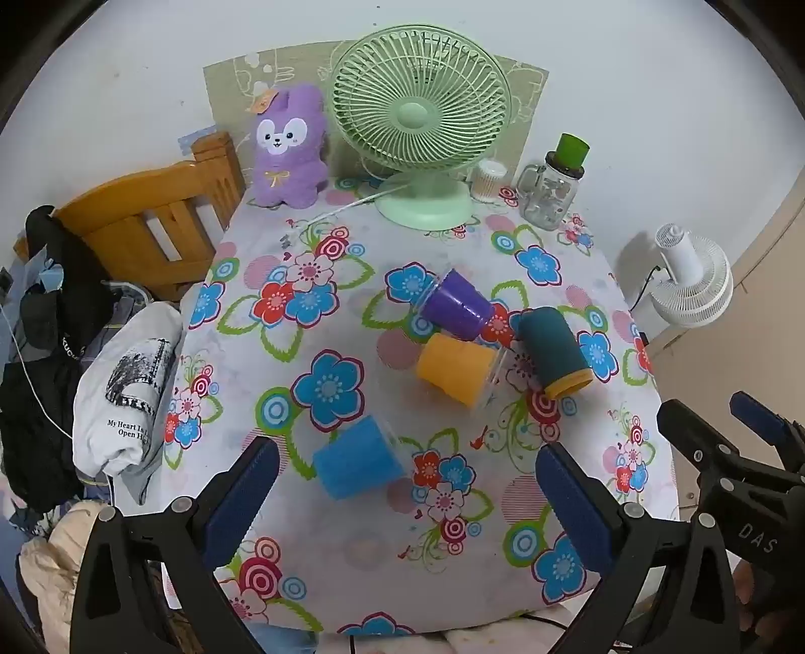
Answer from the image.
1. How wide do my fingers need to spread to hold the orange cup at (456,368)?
2.9 inches
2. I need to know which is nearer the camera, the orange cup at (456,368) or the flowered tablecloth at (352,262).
the orange cup
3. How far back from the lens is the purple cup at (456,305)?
13.5 inches
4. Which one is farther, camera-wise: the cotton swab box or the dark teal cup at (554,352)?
the cotton swab box
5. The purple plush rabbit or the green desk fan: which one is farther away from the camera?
the purple plush rabbit
